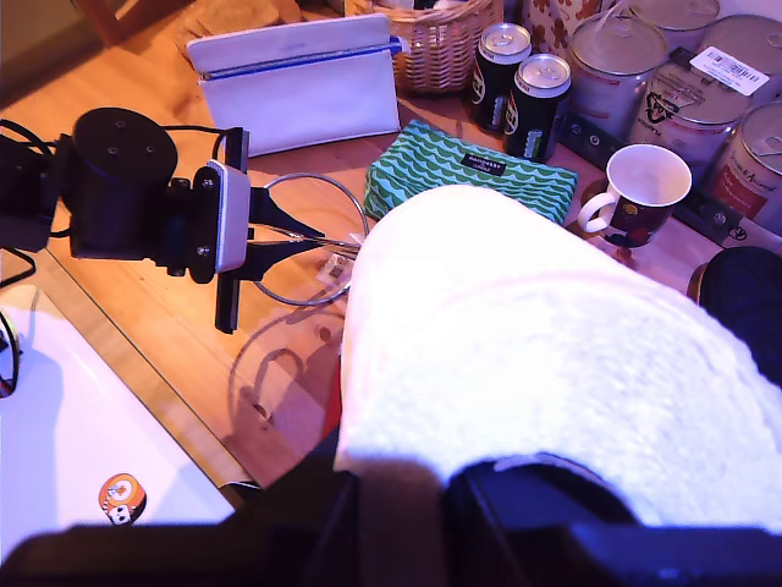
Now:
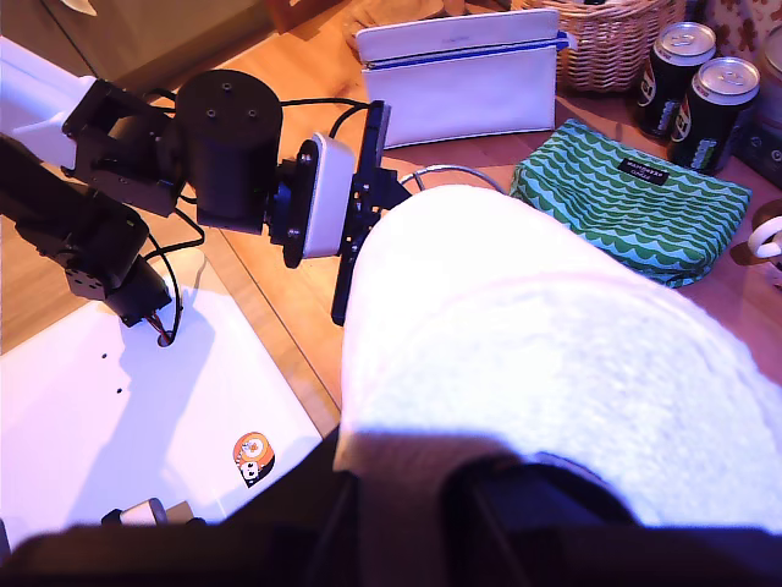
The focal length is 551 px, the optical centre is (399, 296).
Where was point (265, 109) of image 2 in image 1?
moved
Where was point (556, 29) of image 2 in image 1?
[388, 34]
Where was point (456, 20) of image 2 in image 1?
[292, 27]
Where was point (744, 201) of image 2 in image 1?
[572, 183]
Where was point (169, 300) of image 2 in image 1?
[5, 344]
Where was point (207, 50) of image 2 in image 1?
[32, 70]
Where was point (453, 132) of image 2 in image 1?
[304, 139]
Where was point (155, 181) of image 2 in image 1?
moved
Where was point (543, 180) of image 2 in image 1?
[393, 180]
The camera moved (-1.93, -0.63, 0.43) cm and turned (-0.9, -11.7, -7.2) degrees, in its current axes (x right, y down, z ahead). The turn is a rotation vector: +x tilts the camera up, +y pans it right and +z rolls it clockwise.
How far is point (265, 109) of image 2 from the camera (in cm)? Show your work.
Same point in image 1: it moved, so can't triangulate
Estimated depth ≈ 33.8 cm
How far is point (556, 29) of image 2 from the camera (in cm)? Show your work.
Same point in image 1: (388, 34)
Lens distortion: small
Corrected for the turn = (388, 34) rotated by (0.9, 11.7, 7.2) degrees = (537, 25)
Shift in x = 537 - 556 = -19 px
Pixels from centre = 537 - 399 = 138 px
Depth = (focal length * move right - pixels from centre * move ahead) / shift = (551 * (-1.93) - 138 * 0.43) / (-19) = (-1063.43 - 59.34) / (-19) = -1122.77 / (-19) = 59.1 cm
